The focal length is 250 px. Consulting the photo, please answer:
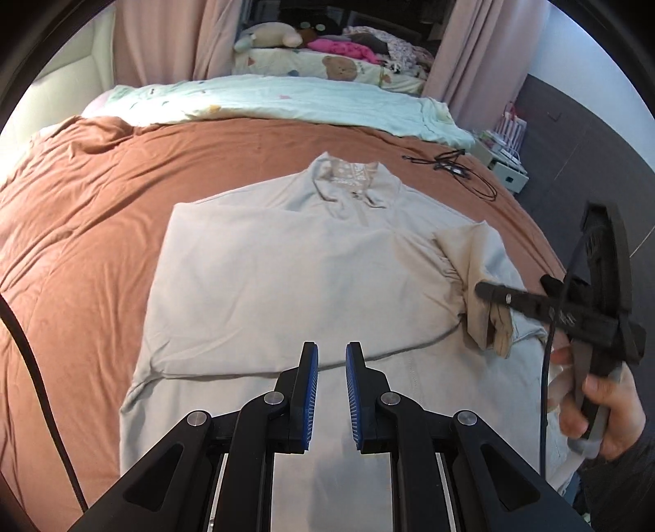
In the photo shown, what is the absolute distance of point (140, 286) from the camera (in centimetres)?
24.1

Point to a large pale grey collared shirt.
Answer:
(287, 278)

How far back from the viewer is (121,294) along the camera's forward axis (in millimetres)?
228

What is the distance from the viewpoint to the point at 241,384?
0.20 metres

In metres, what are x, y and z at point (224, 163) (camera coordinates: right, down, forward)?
(-0.193, -0.223, 0.405)

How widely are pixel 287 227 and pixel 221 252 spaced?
0.307 ft

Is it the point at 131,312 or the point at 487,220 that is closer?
the point at 131,312

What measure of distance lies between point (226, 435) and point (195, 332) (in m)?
0.18

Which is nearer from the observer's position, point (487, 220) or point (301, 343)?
point (301, 343)

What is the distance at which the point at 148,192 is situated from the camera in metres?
0.33

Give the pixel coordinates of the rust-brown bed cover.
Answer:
[82, 229]

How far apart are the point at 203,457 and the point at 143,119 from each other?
800 mm

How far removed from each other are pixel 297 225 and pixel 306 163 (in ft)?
0.62

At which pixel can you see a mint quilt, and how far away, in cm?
(287, 98), 58.8 cm

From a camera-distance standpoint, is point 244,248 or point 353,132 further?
point 353,132

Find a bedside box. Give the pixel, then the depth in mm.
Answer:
(510,172), 1013 mm

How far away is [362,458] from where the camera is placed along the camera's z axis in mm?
182

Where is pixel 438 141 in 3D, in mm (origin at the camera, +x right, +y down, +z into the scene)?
(372, -471, 689)

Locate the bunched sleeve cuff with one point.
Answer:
(498,327)

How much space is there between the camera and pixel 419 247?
0.34 meters

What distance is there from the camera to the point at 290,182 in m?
0.39

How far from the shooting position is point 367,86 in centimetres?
84.9
